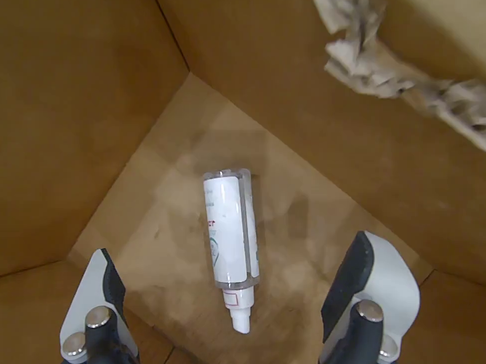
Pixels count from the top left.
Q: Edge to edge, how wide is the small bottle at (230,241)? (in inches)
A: That'd be about 1.5 in.
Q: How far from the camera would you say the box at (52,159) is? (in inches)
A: Its depth is about 6.0 in.
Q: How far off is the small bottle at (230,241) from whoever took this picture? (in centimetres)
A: I'd say 19.2 cm.
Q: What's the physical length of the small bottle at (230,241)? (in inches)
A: About 5.4 in, I think.
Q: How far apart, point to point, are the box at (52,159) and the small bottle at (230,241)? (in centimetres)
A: They're about 13.3 cm apart.
